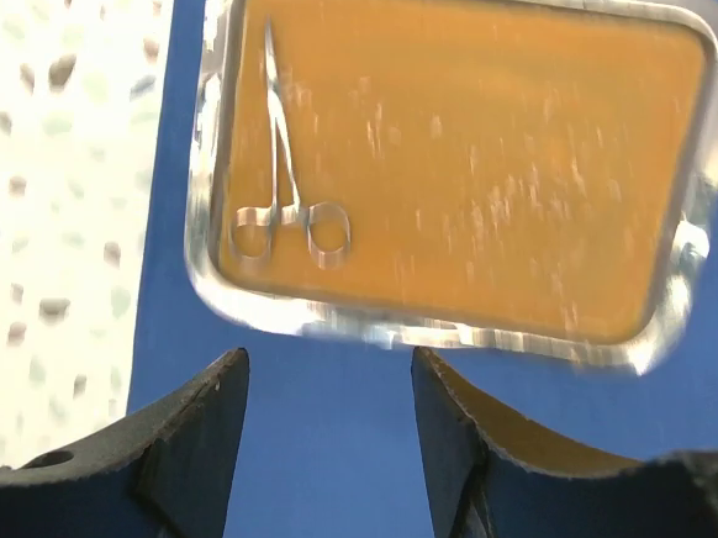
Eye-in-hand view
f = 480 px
the steel tray at [486, 184] depth value - 24.4 cm.
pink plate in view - No.
